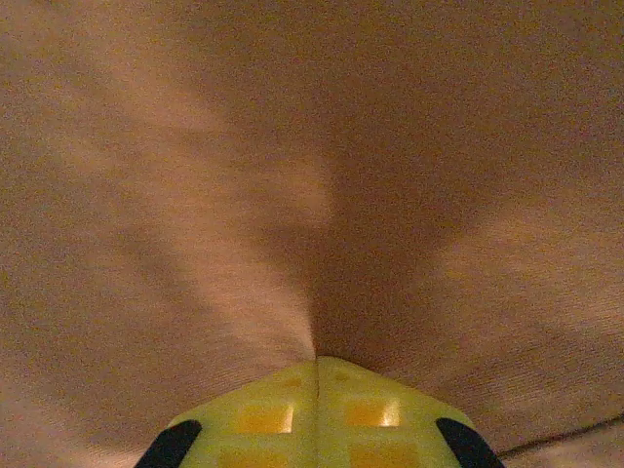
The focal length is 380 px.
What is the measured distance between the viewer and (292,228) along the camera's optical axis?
89 millimetres

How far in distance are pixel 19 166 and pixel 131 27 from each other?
4.6 centimetres

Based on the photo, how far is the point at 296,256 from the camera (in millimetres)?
91

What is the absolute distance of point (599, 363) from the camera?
88mm

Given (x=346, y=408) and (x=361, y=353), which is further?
(x=361, y=353)

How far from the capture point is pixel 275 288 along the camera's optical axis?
94mm

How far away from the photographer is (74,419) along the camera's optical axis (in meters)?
0.113

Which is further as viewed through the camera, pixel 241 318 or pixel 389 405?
pixel 241 318

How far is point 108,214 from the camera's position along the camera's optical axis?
94 mm

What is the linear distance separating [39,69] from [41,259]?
4.8 centimetres

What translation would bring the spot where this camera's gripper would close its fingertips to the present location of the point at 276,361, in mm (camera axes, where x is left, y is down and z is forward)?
(11, -2, 5)

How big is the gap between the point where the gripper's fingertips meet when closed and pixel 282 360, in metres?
0.011

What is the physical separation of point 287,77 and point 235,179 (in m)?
0.025

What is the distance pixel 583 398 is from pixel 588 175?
5.3cm

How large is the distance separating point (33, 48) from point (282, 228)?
0.070 metres

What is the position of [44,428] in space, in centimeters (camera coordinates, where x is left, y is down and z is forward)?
(8.2, 6.0, 11.6)

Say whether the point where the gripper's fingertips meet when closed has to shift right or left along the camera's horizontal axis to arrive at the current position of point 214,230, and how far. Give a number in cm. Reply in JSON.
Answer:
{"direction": "left", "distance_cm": 2.5}

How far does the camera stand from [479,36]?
7.4 cm

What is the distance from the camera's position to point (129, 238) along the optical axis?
95 mm

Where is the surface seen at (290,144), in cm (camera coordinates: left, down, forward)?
(0.5, -2.0, 8.4)

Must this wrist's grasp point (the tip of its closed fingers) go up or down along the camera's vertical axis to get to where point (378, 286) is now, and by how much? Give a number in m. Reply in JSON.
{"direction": "up", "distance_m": 0.023}

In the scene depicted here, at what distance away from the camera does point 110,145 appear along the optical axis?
9.0cm

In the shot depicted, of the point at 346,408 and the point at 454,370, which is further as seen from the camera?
the point at 454,370

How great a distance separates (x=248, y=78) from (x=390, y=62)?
30 mm

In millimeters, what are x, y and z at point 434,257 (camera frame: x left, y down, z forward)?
(-27, 5, 86)
